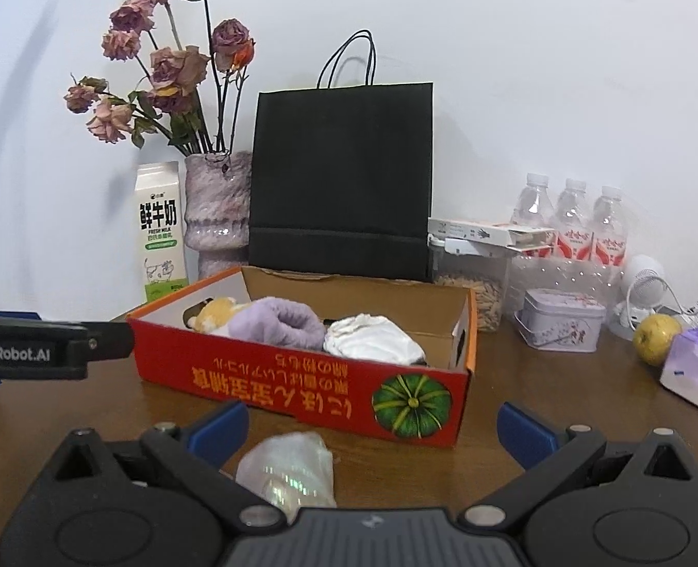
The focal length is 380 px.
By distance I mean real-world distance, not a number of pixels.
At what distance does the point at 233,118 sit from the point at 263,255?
27.6 centimetres

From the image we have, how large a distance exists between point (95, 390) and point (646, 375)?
0.635 meters

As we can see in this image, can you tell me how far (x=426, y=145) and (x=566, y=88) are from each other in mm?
278

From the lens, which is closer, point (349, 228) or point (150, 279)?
point (349, 228)

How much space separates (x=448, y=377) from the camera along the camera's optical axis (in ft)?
0.820

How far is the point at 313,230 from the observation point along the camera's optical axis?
1.688 ft

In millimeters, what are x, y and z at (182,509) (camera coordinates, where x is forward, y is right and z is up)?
(52, -29, -37)

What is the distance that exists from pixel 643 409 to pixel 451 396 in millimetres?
236

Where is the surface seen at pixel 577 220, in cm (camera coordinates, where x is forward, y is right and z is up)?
(49.7, 33.9, 10.1)

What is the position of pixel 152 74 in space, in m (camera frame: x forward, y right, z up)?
(0.404, -0.262, 0.280)

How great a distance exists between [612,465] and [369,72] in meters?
0.611

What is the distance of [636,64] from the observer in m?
0.415

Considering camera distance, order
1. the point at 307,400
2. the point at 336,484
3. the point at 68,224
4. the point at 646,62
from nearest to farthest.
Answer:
the point at 336,484 < the point at 307,400 < the point at 646,62 < the point at 68,224

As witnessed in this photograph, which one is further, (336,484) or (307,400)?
(307,400)

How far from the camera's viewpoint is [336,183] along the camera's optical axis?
0.491m

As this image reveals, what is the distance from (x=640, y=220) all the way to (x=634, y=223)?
12 mm

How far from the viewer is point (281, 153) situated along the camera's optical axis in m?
0.503

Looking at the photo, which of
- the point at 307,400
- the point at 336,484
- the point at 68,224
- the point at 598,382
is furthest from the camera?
the point at 68,224

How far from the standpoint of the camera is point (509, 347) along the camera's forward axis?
1.461ft

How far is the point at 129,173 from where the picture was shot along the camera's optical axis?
0.705m

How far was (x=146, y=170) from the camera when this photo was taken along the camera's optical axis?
52.5cm

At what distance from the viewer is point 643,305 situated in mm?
455

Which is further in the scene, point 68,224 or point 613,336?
point 68,224
